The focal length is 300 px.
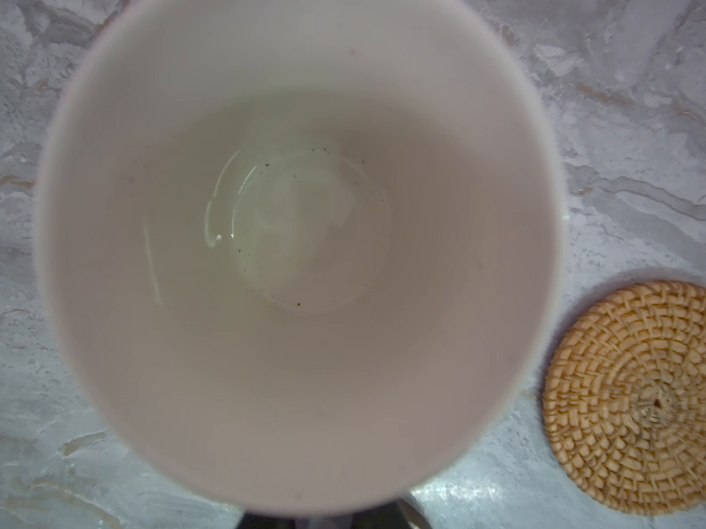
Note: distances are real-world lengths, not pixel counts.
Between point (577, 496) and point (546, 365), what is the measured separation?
67 mm

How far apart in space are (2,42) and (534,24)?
245 mm

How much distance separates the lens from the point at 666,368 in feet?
0.524

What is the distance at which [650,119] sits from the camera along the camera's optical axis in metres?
0.155

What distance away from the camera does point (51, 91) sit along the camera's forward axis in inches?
4.81

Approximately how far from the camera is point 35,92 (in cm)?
12.1

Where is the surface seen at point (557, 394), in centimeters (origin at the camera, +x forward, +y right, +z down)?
(15.3, 9.7, 5.8)

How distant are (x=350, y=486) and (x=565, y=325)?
14.0 centimetres

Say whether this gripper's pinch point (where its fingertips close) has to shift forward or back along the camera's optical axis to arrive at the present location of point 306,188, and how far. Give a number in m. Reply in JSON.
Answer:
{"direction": "forward", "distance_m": 0.032}

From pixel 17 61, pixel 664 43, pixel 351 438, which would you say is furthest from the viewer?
pixel 664 43

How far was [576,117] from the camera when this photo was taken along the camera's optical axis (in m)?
0.151

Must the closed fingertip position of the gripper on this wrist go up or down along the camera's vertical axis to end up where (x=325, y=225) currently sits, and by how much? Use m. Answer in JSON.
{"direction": "up", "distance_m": 0.065}

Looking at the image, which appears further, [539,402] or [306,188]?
[539,402]

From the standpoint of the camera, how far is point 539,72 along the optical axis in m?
0.147

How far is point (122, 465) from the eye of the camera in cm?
13.6

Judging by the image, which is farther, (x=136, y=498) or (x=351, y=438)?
(x=136, y=498)

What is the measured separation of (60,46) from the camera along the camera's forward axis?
121 mm

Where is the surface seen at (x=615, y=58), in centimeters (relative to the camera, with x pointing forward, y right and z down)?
(15.1, 12.3, -9.1)

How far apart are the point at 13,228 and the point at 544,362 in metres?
0.262

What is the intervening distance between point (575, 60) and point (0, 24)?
0.266 meters

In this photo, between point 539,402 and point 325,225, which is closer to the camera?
point 325,225

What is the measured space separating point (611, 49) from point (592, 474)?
0.191m

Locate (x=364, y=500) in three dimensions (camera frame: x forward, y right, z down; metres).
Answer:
(0.063, 0.002, 0.046)

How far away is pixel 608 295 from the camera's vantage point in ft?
0.521

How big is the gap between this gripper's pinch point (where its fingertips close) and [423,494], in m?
0.094

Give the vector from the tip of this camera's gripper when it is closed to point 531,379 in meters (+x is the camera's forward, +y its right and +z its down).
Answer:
(0.061, 0.096, 0.004)

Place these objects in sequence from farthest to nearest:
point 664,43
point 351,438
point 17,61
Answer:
point 664,43
point 17,61
point 351,438
